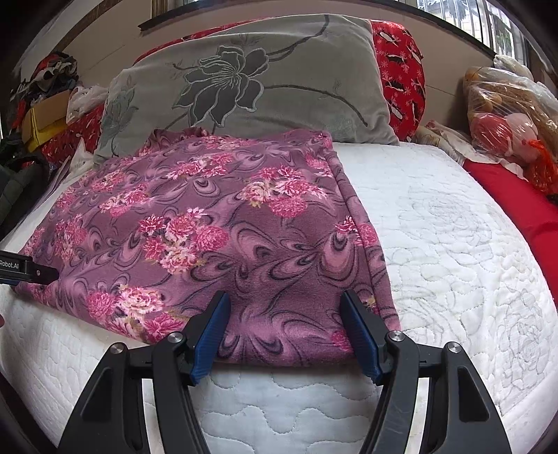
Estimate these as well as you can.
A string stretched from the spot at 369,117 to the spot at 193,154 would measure 0.282 m.
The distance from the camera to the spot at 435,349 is 0.062 m.
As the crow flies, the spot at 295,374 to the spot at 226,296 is 0.053 m.
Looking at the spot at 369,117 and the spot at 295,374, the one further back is the spot at 369,117.
